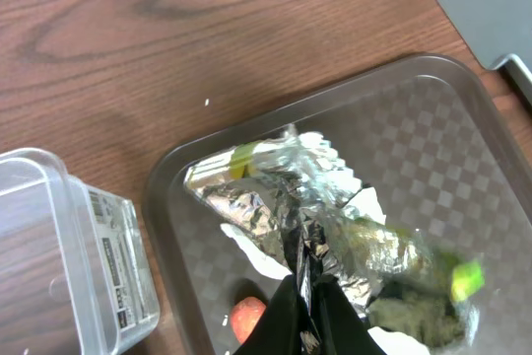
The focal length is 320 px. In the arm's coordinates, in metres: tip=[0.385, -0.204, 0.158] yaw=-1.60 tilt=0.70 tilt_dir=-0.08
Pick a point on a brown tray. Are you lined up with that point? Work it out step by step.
Brown tray: pixel (409, 119)
Going straight down, the gripper lands at: (299, 269)
Error right in the image ≈ 0.094 m
Error up in the image ≈ 0.128 m
Image right, in the arm's axes = (cos(yaw), sin(yaw)) = (cos(-1.60), sin(-1.60)) = (-0.029, -1.000)
Image up, in the arm's axes = (-sin(yaw), cos(yaw)) = (1.000, -0.029)
Move = error right × image right + error up × image up = 0.094 × (-0.029, -1.000) + 0.128 × (1.000, -0.029) = (0.125, -0.098) m
New position = tip + move = (0.385, -0.204) + (0.125, -0.098) = (0.510, -0.302) m
Length of the move = √(0.125² + (-0.098)²) = 0.159 m
Lined up (within 0.02 m)? 0.159 ≥ 0.02, so no
